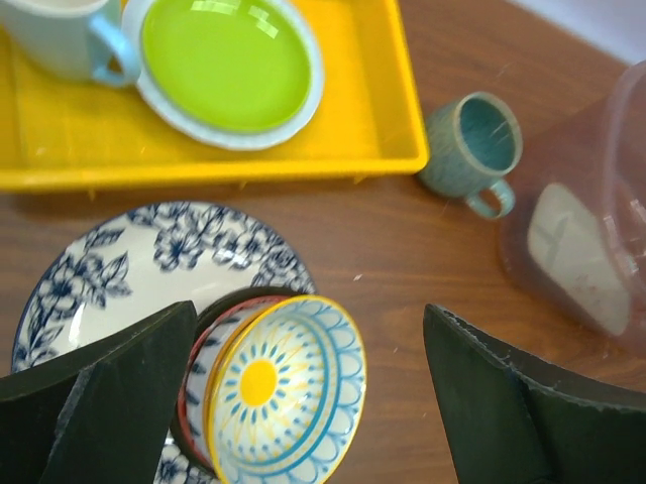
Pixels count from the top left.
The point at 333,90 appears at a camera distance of 44 centimeters.
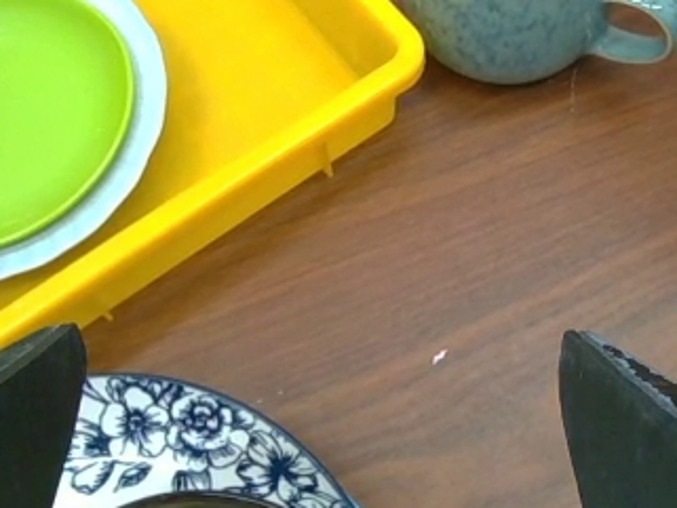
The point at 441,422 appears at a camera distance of 36 centimeters.
